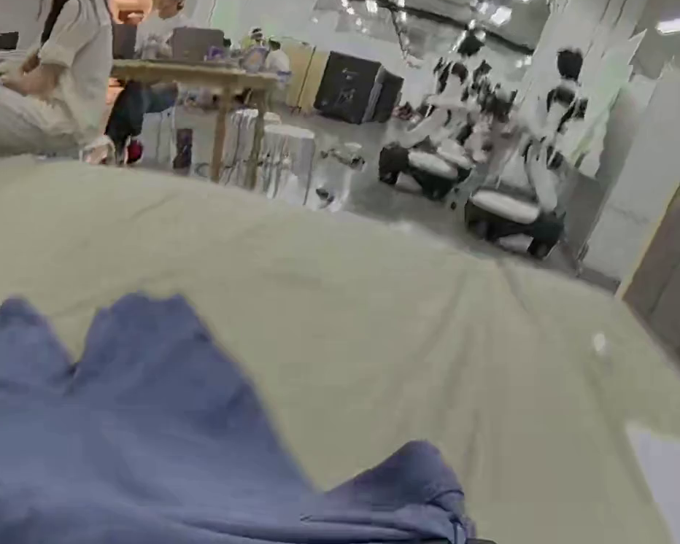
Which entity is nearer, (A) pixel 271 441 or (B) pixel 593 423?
(A) pixel 271 441

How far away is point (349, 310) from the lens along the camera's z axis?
587 millimetres

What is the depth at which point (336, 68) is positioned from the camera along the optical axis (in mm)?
6899

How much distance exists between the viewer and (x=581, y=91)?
234.1 centimetres

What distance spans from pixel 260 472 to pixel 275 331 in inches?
8.59

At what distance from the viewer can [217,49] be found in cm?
189.4

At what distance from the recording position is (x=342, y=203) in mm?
2850

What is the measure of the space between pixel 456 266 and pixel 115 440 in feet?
2.348

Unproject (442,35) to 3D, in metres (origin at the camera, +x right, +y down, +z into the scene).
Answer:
(1.550, -4.468, 6.927)

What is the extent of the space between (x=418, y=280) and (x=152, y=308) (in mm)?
444

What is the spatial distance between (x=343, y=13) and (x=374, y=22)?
1.929 ft

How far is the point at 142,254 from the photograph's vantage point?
632mm

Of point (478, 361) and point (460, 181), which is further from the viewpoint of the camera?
point (460, 181)

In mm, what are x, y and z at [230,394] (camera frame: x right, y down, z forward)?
(-108, 109, 380)

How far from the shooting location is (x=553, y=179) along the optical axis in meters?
2.665

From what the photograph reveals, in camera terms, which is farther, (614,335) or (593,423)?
(614,335)

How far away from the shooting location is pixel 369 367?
0.473 m
